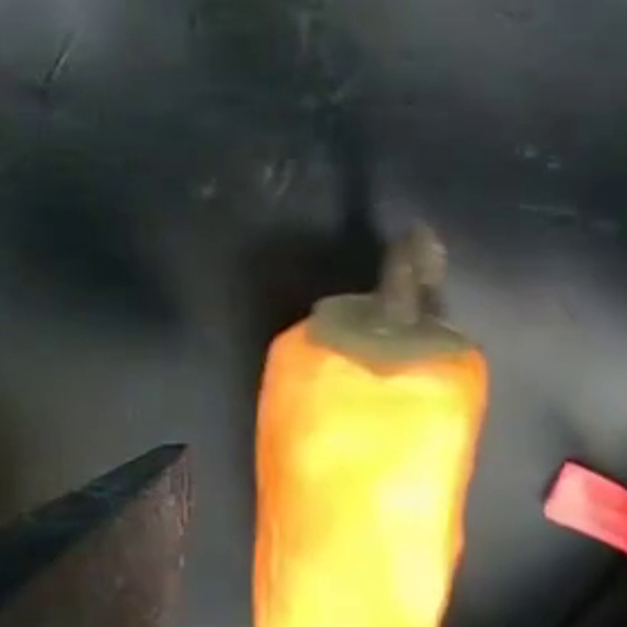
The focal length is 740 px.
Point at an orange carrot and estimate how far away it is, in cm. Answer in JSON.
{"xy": [363, 531], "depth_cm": 11.8}
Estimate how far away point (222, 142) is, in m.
0.121
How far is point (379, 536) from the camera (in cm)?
11.9
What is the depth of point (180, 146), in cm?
12.0
